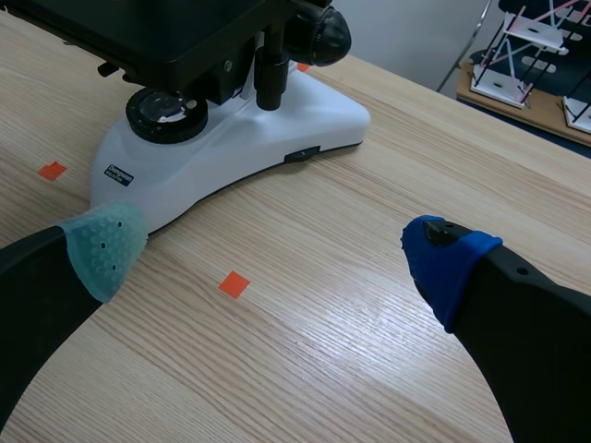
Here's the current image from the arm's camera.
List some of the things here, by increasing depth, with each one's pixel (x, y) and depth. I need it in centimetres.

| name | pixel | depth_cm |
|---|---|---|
| orange tape square | [234, 284] | 30.9 |
| white microscope | [224, 101] | 30.9 |
| orange tape square | [51, 172] | 34.7 |

